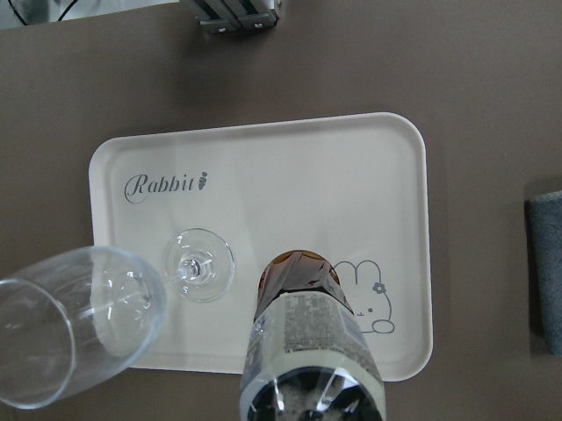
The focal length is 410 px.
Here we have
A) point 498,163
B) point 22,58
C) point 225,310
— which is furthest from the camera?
point 22,58

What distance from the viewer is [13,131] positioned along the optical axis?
1.390 ft

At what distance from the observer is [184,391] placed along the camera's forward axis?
395mm

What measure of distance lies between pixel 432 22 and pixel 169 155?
25.4 centimetres

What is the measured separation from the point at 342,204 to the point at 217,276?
133mm

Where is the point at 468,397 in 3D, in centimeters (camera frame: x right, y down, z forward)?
(15.4, 15.7, 33.6)

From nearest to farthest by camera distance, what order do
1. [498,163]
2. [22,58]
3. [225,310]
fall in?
[498,163] < [225,310] < [22,58]

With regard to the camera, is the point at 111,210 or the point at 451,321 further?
the point at 111,210

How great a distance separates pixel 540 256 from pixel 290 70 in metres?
0.251

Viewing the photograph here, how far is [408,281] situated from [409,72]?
0.568 ft

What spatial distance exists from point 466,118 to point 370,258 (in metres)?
0.137

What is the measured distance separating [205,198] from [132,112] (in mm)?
112

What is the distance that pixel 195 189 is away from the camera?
14.92 inches

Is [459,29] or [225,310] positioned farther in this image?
[225,310]

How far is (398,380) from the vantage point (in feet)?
1.116

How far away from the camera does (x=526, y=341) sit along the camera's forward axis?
32.3cm

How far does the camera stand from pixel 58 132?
41.1cm

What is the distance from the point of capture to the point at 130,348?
0.780 ft

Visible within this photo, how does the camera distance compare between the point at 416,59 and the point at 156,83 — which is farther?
the point at 156,83

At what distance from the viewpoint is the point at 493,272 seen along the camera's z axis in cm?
32.6

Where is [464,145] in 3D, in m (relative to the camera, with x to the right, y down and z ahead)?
(0.146, -0.051, 0.326)

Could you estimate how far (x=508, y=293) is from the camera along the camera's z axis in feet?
1.064

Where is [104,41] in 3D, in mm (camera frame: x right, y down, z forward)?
(-172, -163, 393)
